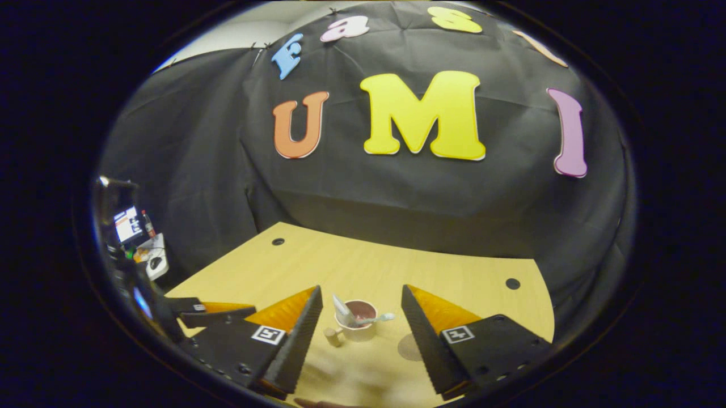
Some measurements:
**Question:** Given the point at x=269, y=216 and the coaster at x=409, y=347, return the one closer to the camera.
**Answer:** I'd say the coaster at x=409, y=347.

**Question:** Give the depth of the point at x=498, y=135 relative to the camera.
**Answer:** Somewhere near 36.2 centimeters.

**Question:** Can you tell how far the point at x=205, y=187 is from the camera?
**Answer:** Looks like 69.2 centimeters.

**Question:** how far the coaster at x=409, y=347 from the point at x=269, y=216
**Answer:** I'd say 77.6 centimeters.

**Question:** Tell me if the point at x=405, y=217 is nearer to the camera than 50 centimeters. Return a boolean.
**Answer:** false

